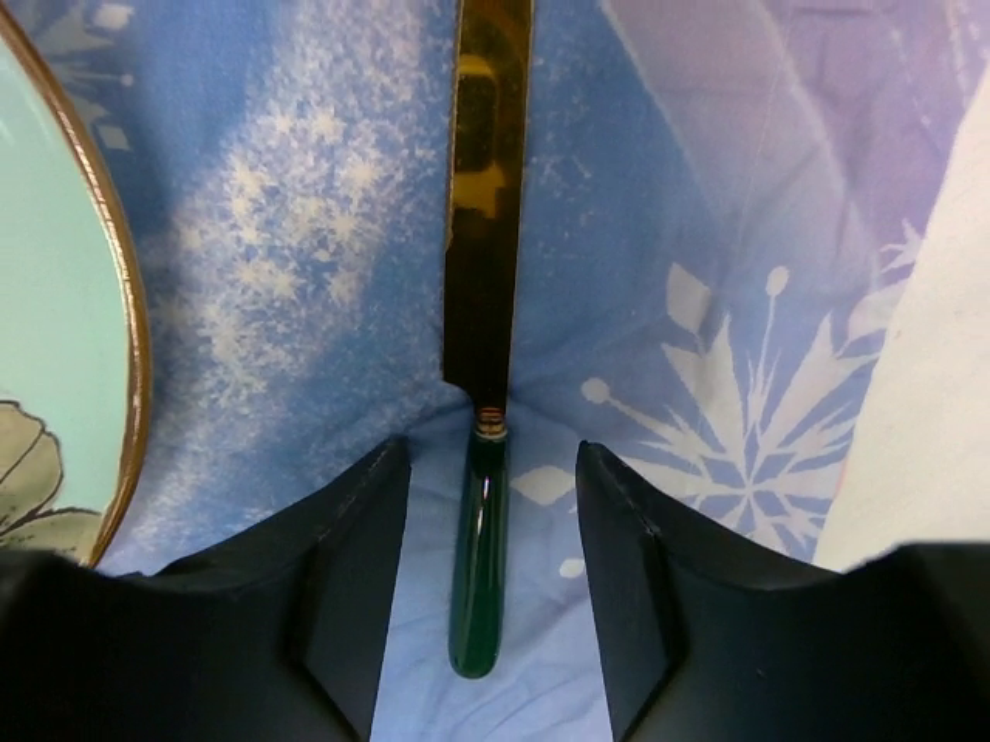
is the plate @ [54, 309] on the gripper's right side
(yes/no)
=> no
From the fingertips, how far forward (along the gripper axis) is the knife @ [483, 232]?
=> About 2.4 centimetres along the axis.
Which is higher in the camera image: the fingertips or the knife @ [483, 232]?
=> The knife @ [483, 232] is higher in the camera image.
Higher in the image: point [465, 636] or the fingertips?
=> The fingertips are higher in the image.
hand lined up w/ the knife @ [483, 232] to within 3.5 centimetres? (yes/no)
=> no
